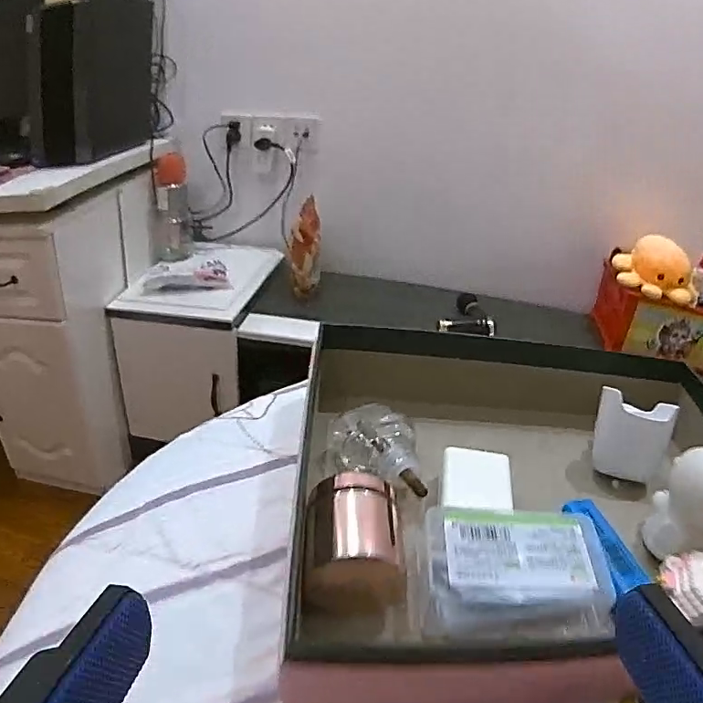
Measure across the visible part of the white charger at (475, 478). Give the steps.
Physical span ~ 3.9 cm
Endpoints: (442, 476), (511, 482)
Span in pixels = sqrt((511 - 442)**2 + (482 - 476)**2) = 69 px
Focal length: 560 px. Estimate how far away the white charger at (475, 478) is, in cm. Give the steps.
Depth = focal length * physical span / span in pixels = 560 * 3.9 / 69 = 31.7 cm
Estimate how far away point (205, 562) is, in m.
0.269
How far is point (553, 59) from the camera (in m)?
1.024
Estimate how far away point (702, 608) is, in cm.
24.0
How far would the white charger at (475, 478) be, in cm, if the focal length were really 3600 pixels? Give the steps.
Depth = focal length * physical span / span in pixels = 3600 * 3.9 / 69 = 203.5 cm
